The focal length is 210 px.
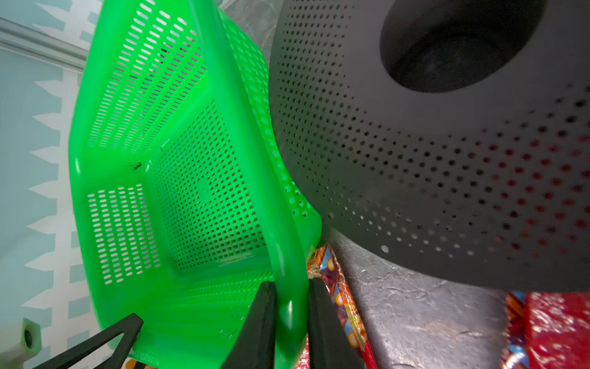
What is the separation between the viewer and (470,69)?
5.05 inches

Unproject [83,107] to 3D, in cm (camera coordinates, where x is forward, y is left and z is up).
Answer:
(22.6, 23.7, 8.0)

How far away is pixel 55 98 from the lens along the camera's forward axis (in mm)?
393

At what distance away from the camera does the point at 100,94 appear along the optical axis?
219 millimetres

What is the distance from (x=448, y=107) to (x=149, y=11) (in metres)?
0.234

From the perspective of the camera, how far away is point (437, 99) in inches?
3.61

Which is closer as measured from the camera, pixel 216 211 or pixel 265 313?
pixel 265 313

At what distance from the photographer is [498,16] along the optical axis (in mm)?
114

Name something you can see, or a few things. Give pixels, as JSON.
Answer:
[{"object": "dark grey spool", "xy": [417, 160]}]

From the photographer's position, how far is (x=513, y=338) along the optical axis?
0.103 m

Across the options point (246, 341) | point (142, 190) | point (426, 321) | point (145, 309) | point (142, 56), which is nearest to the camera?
point (246, 341)

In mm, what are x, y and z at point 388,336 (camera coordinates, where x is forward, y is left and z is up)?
(159, -70, -106)

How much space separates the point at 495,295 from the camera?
0.127 meters

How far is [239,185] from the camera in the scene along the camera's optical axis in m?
0.230

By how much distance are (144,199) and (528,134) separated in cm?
40.2

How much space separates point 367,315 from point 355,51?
0.175 metres

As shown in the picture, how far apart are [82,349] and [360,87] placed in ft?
1.012

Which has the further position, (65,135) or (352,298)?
(65,135)
